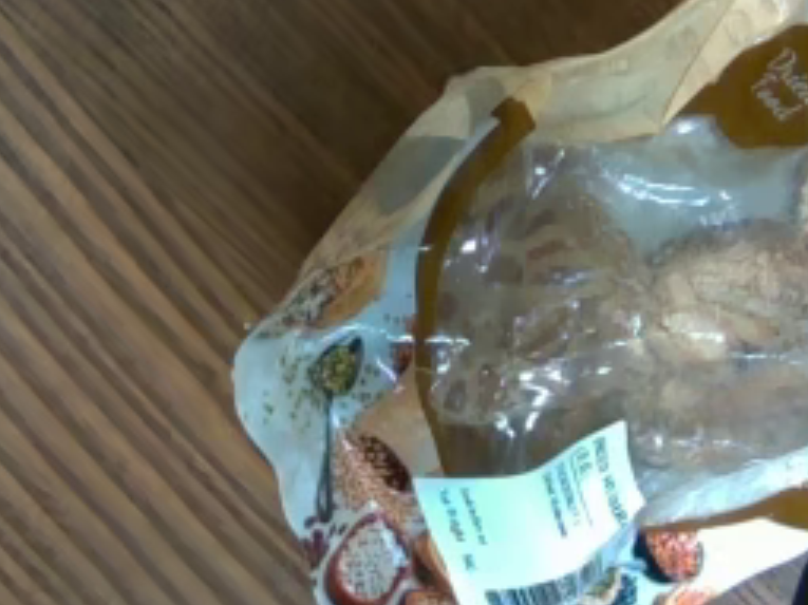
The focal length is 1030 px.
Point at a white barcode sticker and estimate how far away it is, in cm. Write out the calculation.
Location: (530, 530)
Edges: (445, 562), (638, 509)
Size in pixels = sqrt((638 - 445)**2 + (562 - 509)**2) = 200 px
Actual size ~ 3.6 cm
Distance from the camera = focal length * actual size / size in pixels = 1030 * 3.6 / 200 = 18.5 cm
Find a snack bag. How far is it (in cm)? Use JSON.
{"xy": [739, 254], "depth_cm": 16.8}
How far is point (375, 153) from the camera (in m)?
0.192
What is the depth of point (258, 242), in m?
0.194
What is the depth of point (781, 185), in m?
0.169
